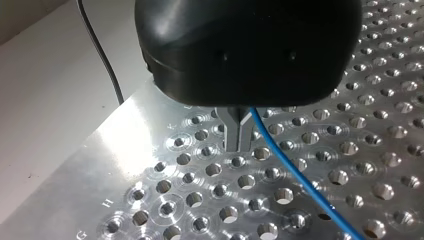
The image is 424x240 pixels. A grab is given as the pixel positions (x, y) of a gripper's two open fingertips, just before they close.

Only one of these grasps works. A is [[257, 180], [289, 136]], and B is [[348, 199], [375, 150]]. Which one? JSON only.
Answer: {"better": "A", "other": "misses"}

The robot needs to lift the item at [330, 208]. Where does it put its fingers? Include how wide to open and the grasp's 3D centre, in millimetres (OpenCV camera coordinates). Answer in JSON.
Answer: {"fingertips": [[257, 141], [364, 228]], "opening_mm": 65, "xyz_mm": [42, 24, 145]}

